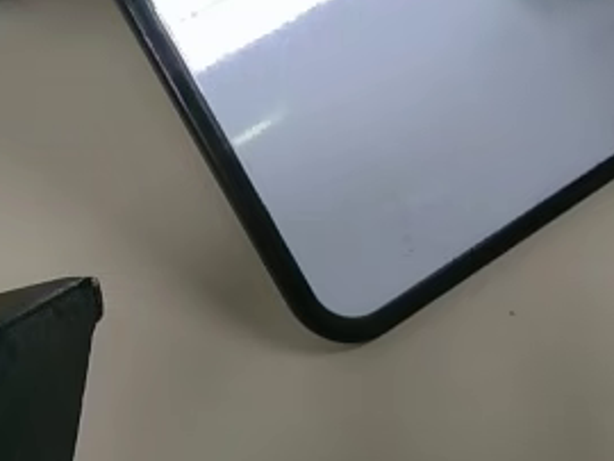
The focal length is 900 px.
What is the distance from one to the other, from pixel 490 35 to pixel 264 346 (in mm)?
73

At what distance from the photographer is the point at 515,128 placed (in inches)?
6.71

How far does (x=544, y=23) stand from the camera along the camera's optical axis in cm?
17.4

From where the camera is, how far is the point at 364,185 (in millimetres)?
161

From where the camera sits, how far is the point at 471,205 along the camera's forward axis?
0.166 meters

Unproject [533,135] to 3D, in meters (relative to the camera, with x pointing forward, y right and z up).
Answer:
(0.171, 0.043, 0.018)

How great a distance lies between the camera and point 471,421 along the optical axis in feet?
0.495

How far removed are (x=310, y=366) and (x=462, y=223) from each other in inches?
1.51

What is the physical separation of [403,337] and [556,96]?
0.056 meters

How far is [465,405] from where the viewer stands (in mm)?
154

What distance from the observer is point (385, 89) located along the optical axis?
165 mm

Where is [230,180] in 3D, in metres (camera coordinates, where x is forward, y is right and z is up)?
(0.155, -0.013, 0.009)

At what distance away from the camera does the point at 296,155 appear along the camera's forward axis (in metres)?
0.159

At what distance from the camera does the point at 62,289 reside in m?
0.095

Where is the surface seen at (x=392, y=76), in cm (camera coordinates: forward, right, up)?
(16.5, 1.6, 2.8)
